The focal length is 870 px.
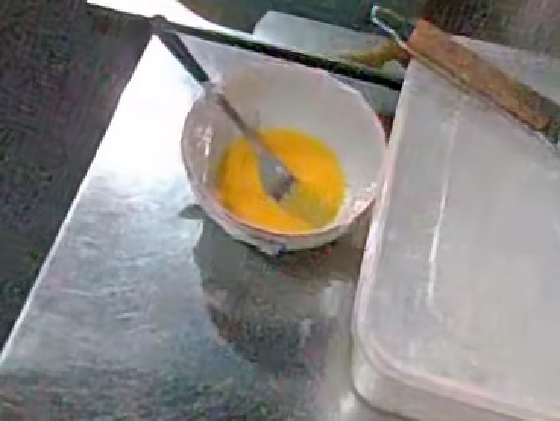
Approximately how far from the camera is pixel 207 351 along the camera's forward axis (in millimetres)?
624

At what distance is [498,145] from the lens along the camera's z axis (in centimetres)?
60.6

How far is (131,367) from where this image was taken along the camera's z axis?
612 millimetres

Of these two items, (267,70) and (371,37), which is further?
(371,37)

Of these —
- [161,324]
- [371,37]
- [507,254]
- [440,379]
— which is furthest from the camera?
[371,37]

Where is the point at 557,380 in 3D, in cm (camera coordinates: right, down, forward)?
(16.3, 9.9, 52.0)

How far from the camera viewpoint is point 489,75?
24.73 inches

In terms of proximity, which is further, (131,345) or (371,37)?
(371,37)

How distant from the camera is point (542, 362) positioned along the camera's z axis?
0.53 meters

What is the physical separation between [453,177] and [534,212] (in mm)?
58

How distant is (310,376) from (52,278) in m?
0.20

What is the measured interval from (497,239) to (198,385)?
22.7 centimetres

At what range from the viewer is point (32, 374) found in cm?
59.7

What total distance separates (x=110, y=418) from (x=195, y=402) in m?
0.06

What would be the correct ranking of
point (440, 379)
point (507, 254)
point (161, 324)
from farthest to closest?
point (161, 324), point (507, 254), point (440, 379)

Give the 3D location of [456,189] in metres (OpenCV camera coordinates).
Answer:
(0.119, -0.015, 0.591)

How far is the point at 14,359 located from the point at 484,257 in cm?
32.1

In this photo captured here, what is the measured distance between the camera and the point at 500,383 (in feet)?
1.70

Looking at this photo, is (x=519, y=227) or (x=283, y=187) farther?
(x=283, y=187)

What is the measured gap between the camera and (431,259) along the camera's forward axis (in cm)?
55.9

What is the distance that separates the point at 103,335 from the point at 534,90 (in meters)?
0.35

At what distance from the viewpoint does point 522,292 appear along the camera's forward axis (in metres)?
0.56

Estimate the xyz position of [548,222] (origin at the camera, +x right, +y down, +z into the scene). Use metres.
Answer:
(0.178, 0.007, 0.581)
